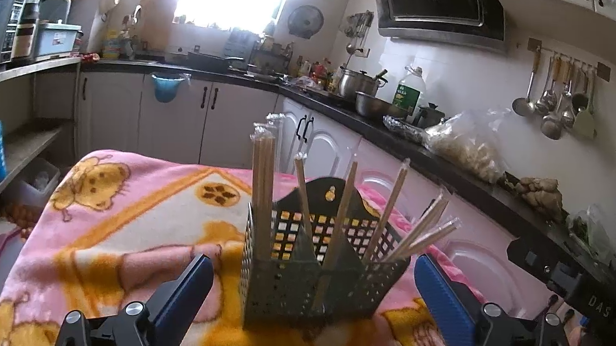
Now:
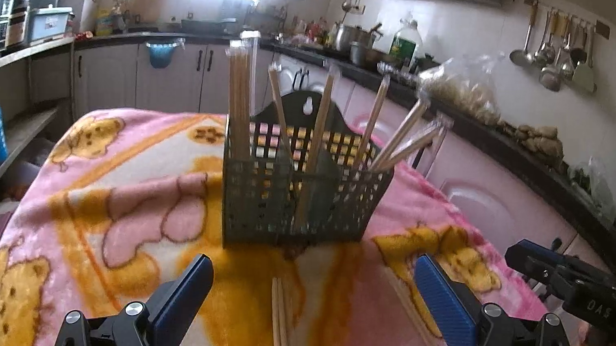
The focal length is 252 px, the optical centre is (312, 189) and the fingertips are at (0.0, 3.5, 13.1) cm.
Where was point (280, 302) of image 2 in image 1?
out of view
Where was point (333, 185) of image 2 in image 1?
[354, 277]
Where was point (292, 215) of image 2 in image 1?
[311, 301]
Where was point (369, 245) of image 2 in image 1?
[380, 320]
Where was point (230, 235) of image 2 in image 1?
[251, 318]
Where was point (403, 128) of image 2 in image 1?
[422, 222]
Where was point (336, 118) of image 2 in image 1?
[357, 204]
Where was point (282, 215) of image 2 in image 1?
[302, 302]
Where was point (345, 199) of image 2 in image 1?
[362, 285]
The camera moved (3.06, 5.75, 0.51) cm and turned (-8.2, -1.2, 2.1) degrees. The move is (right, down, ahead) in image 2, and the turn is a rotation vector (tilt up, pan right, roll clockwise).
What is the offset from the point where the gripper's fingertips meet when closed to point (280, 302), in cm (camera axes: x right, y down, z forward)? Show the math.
Same point in image 1: out of view, so can't triangulate
Depth by eye ~ 21.6 cm
Right of the camera ~ -3.0 cm
Down from the camera ~ 10.5 cm
From the fingertips = (right, down, depth) - fingertips = (-3.0, 10.5, 21.6) - (0.0, 3.5, 13.1) = (-3.0, 7.0, 8.5) cm
Between the fingers? no
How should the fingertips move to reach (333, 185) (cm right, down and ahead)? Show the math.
Same point in image 1: (354, 277)
Lens distortion: too large to triangulate
Depth by eye ~ 25.4 cm
Right of the camera = (x - centre x) * depth / focal length = (333 - 312) * 25.4 / 252 = 2.1 cm
Down from the camera = (y - centre y) * depth / focal length = (185 - 189) * 25.4 / 252 = -0.4 cm
From the fingertips = (right, down, depth) - fingertips = (2.1, -0.4, 25.4) - (0.0, 3.5, 13.1) = (2.1, -3.9, 12.3) cm
Between the fingers? no
